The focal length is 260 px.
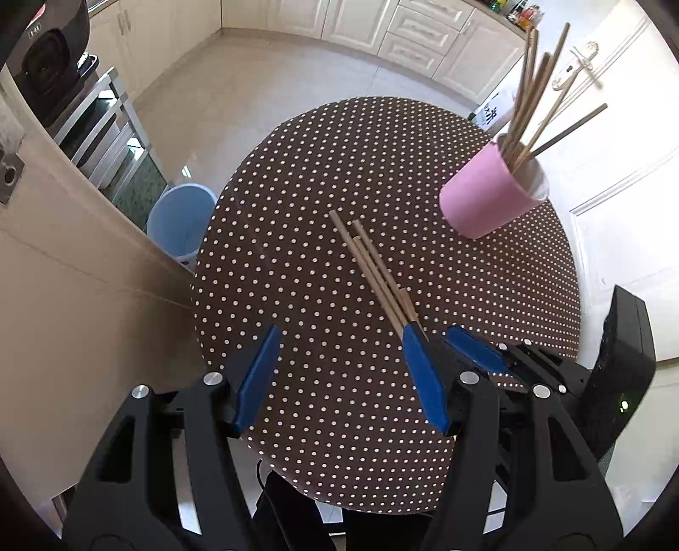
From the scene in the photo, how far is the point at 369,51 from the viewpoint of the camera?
4.393 feet

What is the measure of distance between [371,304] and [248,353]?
15.9 centimetres

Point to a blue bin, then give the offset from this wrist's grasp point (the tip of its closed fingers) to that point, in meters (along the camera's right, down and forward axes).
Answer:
(180,221), offset (-0.541, -0.172, 0.627)

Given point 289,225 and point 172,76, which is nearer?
point 289,225

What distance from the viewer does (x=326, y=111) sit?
0.296 metres

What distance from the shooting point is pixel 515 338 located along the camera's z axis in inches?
10.49

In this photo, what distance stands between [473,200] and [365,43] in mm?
1729

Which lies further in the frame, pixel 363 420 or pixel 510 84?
pixel 510 84

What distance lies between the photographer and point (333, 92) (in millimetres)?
1244

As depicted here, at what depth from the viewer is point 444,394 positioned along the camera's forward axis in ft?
0.227

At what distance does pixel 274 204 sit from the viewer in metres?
0.246

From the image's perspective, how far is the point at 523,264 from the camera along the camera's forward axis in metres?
0.300

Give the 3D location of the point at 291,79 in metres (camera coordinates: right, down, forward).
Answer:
(-0.287, -1.048, 1.217)

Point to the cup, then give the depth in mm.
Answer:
(492, 195), 215 mm

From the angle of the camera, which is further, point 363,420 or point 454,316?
point 454,316

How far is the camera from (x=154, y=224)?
649 mm

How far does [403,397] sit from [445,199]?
0.218 meters

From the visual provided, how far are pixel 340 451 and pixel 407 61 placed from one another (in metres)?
1.946

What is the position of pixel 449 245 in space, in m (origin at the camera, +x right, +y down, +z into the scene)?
(0.121, -0.019, 0.278)

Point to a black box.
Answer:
[620, 365]
